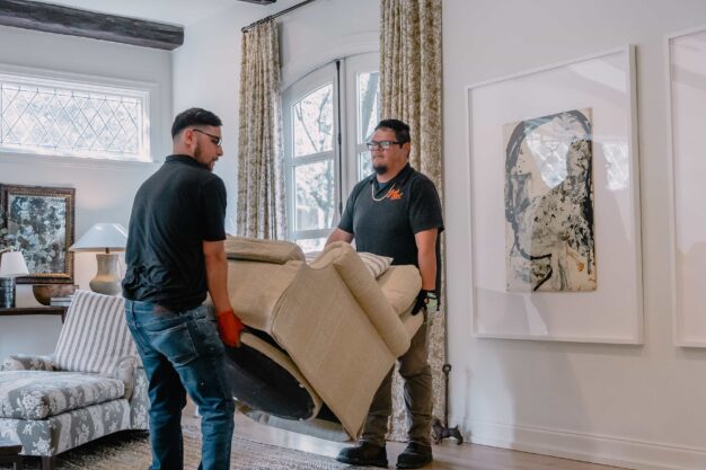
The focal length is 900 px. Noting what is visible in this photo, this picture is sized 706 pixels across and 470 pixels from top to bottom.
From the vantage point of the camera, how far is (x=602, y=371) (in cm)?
441

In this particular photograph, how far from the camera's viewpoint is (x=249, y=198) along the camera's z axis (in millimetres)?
6795

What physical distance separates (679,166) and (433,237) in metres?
1.16

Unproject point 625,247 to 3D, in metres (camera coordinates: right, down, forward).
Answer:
(1.30, 0.06, 4.31)

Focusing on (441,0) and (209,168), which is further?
(441,0)

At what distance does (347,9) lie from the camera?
6.06 m

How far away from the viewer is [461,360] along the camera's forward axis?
5.14 metres

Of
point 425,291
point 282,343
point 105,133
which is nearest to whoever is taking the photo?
point 282,343

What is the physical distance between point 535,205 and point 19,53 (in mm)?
4876

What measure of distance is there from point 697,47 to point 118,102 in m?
5.44

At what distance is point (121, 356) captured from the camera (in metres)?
4.85

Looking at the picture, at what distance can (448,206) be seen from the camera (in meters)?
5.25

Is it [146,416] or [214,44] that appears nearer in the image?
[146,416]

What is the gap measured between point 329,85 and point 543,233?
7.49 ft

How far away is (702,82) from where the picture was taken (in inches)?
159

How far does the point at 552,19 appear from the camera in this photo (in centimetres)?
470

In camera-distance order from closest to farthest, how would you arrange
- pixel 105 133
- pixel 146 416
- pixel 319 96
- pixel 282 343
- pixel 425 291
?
pixel 282 343, pixel 425 291, pixel 146 416, pixel 319 96, pixel 105 133

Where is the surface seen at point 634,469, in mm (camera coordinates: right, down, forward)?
(1317, 1098, 4207)

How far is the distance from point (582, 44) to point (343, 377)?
7.27ft

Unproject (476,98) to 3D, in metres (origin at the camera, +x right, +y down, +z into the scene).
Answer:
(0.70, -0.77, 5.08)

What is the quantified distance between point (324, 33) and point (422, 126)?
4.57 ft

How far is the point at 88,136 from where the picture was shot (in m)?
7.90

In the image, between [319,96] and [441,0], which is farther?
[319,96]
